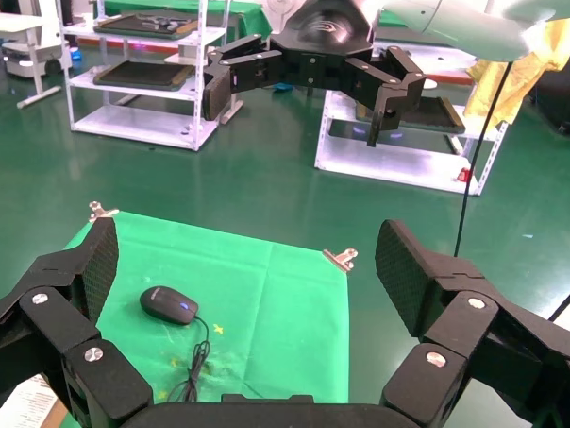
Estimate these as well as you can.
Question: In the real world, how wide is the mouse?
Answer: ~55 millimetres

Question: How long is the mouse physically?
Answer: ~102 millimetres

Question: i need the depth for the mouse
Answer: ~721 millimetres

